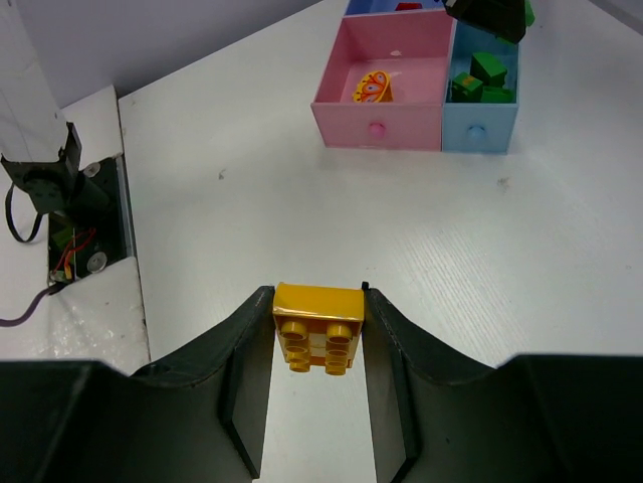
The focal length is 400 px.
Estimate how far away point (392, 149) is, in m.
0.494
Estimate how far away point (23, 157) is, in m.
0.415
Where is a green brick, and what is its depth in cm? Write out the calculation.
Position in the image: (487, 67)
Opposite edges: (485, 83), (492, 54)
Apparent size = √((492 − 485)² + (83 − 54)²) = 30 px
Physical size ≈ 3.7 cm
Distance = focal length × physical size / apparent size = 400 × 3.7 / 30 = 49.3 cm
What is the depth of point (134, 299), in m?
0.481
